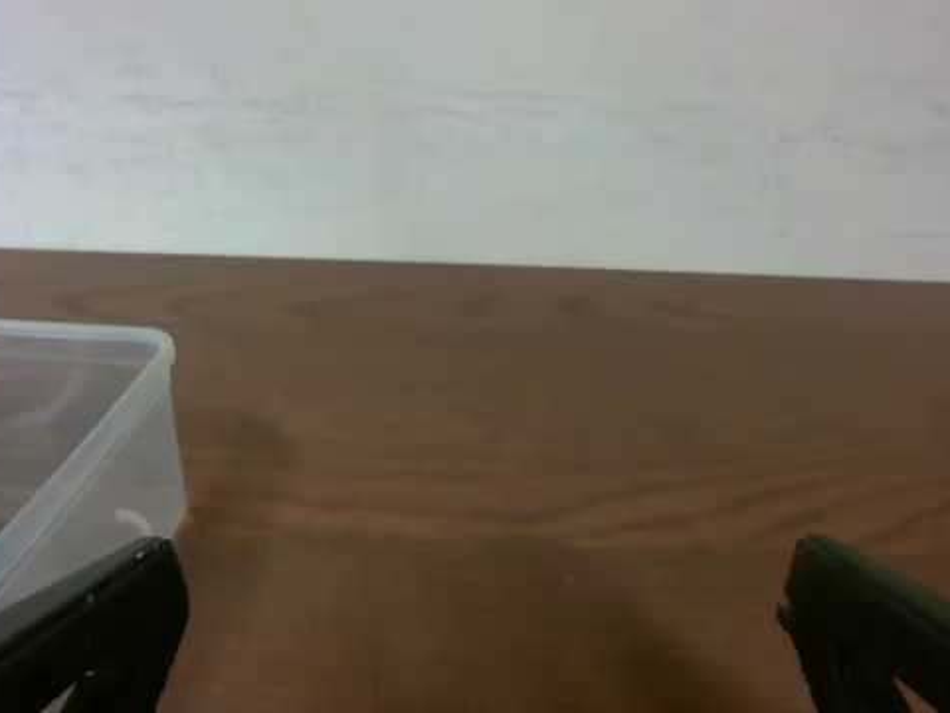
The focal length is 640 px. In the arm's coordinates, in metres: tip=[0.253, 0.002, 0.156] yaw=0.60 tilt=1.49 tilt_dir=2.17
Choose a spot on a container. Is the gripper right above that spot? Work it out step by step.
Container: pixel (10, 422)
Where the gripper would land: below the picture
Offset right in the picture ≈ -0.249 m
Offset up in the picture ≈ 0.215 m
Picture right, in the arm's axes = (cos(yaw), sin(yaw)) = (cos(0.60), sin(0.60)) = (0.825, 0.565)
Picture up, in the arm's axes = (-sin(yaw), cos(yaw)) = (-0.565, 0.825)
Move = offset right × picture right + offset up × picture up = -0.249 × (0.825, 0.565) + 0.215 × (-0.565, 0.825) = (-0.327, 0.037) m
Goal = tip + move = (0.253, 0.002) + (-0.327, 0.037) = (-0.074, 0.039) m
Length of the move = √((-0.327)² + 0.037²) = 0.329 m
Lined up (within 0.02 m)? 0.329 ≥ 0.02, so no
